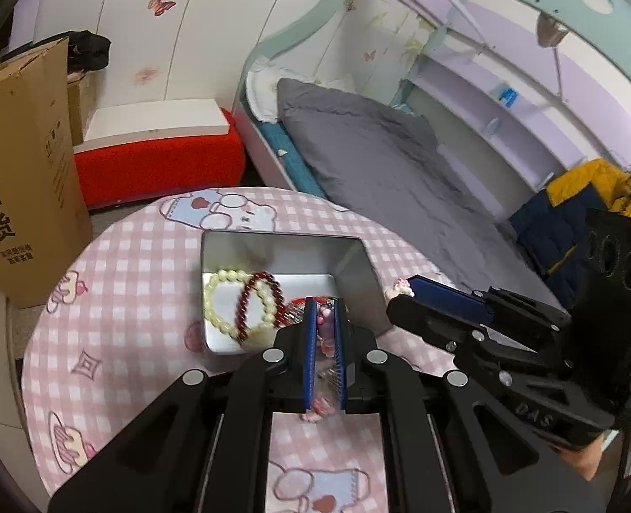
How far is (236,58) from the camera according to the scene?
936mm

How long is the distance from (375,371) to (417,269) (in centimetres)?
30.7

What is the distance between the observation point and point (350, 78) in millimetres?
1306

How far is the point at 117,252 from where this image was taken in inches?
7.82

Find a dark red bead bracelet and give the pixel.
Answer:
(256,301)

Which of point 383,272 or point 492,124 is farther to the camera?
point 492,124

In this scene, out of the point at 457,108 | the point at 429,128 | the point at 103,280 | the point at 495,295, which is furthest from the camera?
the point at 429,128

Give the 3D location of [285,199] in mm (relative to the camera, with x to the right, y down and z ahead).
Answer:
(-39, -73, 326)

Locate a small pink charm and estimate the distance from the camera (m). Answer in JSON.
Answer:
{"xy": [325, 323], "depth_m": 0.119}

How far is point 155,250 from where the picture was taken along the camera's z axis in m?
0.219

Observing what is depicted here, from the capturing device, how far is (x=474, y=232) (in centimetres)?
92.8

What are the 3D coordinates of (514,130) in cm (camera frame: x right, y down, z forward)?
(112.2, -69.1, 101.5)

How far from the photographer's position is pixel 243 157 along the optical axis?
1090 mm

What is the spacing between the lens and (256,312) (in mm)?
227

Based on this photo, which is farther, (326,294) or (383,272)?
(383,272)

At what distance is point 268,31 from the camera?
873 millimetres

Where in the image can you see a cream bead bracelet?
[216,301]

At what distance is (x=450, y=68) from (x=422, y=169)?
848 millimetres

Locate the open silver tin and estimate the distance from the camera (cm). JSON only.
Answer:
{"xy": [281, 239], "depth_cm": 21.2}

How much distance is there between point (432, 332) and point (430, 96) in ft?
6.279

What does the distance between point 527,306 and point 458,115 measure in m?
1.609
